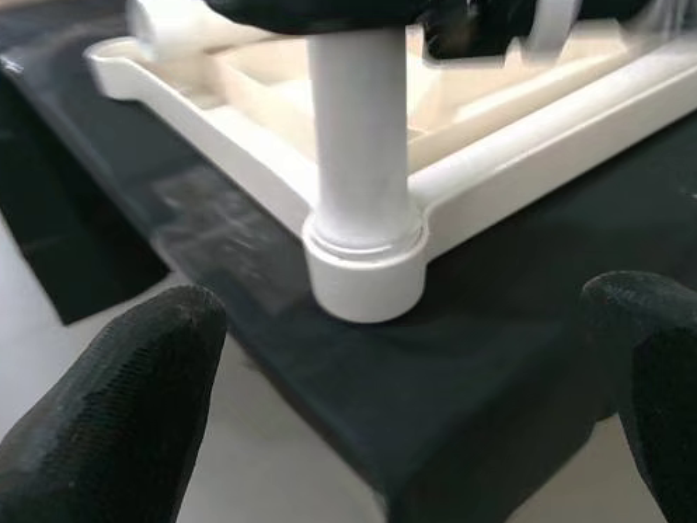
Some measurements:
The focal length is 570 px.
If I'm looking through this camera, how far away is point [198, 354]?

3.5 in.

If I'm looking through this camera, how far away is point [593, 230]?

11.4 in.

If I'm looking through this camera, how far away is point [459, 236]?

10.8 in.

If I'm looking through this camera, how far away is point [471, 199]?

10.4 in.

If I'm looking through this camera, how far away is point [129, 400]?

2.8 in.

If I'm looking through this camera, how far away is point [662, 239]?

11.3 in.

